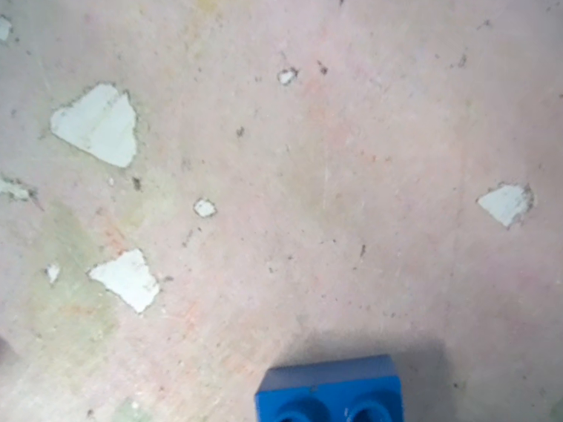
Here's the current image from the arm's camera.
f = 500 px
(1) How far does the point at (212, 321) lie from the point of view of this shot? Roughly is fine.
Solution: Close to 127 mm.
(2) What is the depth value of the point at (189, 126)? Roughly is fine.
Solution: About 129 mm.
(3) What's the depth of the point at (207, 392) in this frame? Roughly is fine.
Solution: 126 mm from the camera.
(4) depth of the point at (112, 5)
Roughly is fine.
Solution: About 132 mm from the camera.
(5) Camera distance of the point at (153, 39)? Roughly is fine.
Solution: It's 131 mm away.
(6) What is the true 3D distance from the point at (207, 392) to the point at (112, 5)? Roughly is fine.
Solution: Somewhere around 92 mm.
